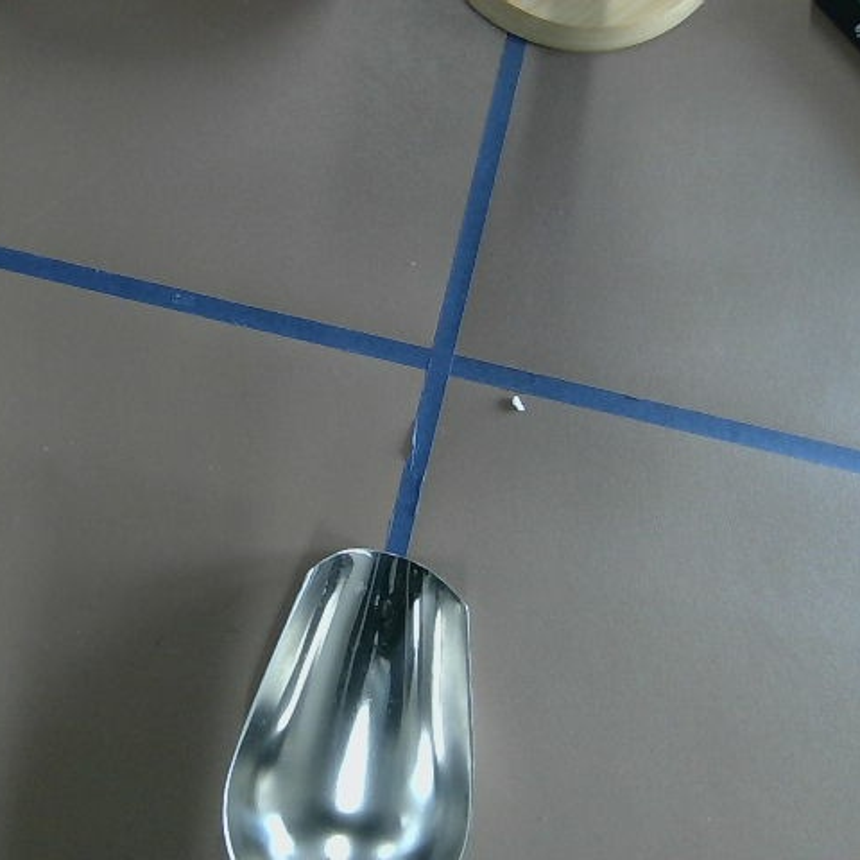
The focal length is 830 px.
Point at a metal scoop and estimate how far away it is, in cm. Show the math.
Pixel: (350, 769)
Edge pixels: (253, 705), (470, 705)
Apparent span = 470 - 253 = 217 px
Physical span ≈ 9.1 cm
Depth = focal length × physical span / apparent span = 830 × 9.1 / 217 = 34.8 cm
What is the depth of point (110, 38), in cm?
38.6
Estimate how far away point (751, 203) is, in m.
0.39
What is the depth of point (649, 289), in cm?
38.1
